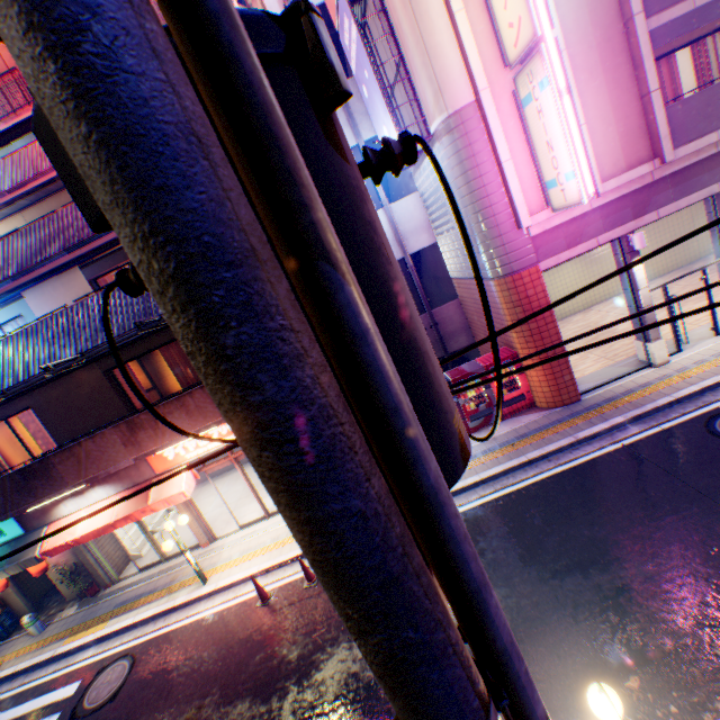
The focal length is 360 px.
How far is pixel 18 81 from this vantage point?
13.3 meters

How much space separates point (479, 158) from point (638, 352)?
315 inches

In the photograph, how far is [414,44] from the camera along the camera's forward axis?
366 inches

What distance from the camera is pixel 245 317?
0.53 m

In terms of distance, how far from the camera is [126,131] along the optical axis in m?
0.46

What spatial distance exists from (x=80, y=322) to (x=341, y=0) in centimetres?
1160

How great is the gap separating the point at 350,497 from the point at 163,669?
11.9m

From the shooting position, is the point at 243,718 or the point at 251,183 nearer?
the point at 251,183

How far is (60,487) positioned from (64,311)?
5.09 meters

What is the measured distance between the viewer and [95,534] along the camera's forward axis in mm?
11188

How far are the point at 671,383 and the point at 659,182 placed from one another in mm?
5540

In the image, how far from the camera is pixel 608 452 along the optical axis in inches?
357

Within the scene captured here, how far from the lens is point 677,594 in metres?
5.73

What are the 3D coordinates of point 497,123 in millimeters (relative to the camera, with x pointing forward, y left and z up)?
(9078, -3475, 5972)

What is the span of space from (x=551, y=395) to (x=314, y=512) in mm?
12341

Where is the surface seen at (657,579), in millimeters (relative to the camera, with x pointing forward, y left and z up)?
(6039, -4992, -3689)

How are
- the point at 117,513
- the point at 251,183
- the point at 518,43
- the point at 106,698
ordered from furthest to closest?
the point at 117,513 → the point at 106,698 → the point at 518,43 → the point at 251,183

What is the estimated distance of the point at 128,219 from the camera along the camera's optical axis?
0.50 meters

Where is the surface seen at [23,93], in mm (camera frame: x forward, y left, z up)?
(13438, 12577, 9931)

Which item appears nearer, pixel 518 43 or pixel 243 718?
pixel 243 718

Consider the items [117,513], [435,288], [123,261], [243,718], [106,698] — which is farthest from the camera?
[435,288]

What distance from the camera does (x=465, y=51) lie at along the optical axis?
28.5 ft

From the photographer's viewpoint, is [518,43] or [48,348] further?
[48,348]
